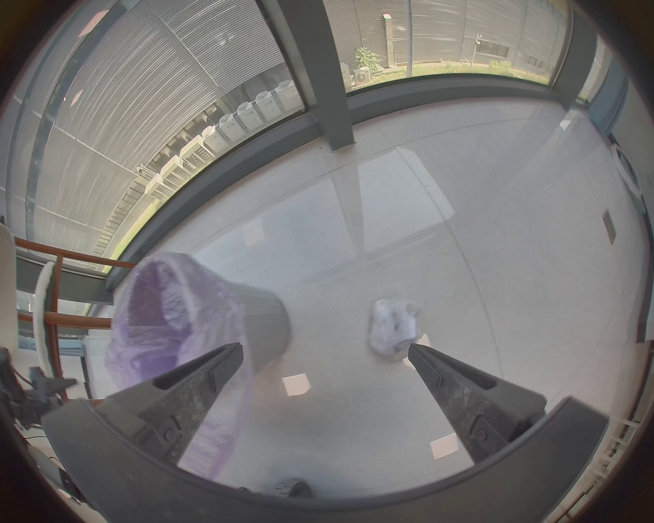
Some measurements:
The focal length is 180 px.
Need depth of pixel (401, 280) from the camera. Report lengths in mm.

326 mm, roughly.

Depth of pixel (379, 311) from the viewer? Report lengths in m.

Approximately 0.30 m.

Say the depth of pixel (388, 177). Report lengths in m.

0.37 m, roughly.

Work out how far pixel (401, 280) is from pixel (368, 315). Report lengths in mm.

It comes to 93 mm.

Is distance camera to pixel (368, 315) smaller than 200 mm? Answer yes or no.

no

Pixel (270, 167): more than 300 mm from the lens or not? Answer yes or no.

yes

